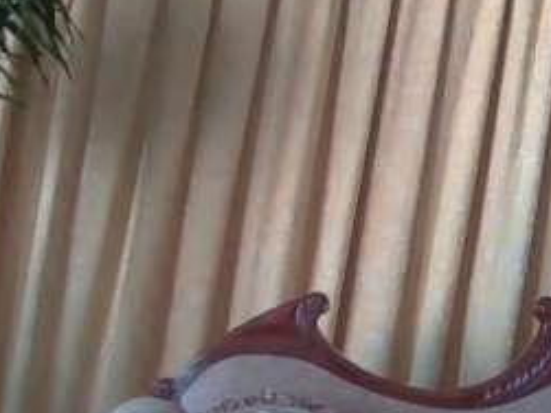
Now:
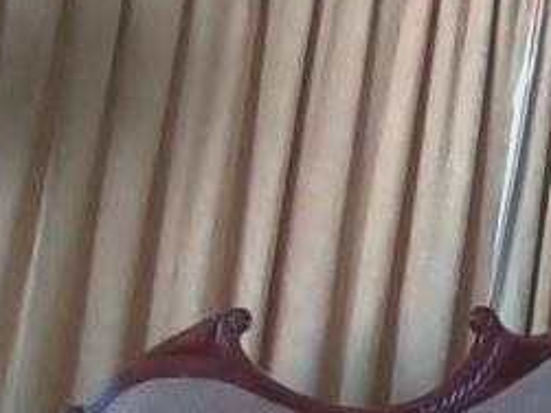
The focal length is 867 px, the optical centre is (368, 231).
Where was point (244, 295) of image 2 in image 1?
[322, 280]
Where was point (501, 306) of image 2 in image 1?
out of view
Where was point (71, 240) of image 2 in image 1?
[162, 226]
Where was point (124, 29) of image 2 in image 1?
[213, 29]
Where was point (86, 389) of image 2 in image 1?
[175, 364]
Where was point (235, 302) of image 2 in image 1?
[314, 286]
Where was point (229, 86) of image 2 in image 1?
[310, 84]
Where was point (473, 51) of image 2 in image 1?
[544, 51]
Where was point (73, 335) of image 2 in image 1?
[162, 314]
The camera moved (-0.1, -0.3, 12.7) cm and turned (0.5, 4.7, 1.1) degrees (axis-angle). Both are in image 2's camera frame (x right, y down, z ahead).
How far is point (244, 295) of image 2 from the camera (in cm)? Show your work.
In image 1: (322, 280)
Lens distortion: small
With the camera's turn undone = (322, 280) rotated by (-0.5, -4.7, -1.1) degrees = (251, 290)
Parallax in x = 251 − 244 = 7 px, too small to triangulate
Estimated depth ≈ 245.2 cm
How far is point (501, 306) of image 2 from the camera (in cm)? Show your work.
In image 1: out of view, so can't triangulate
Estimated depth ≈ 251.3 cm
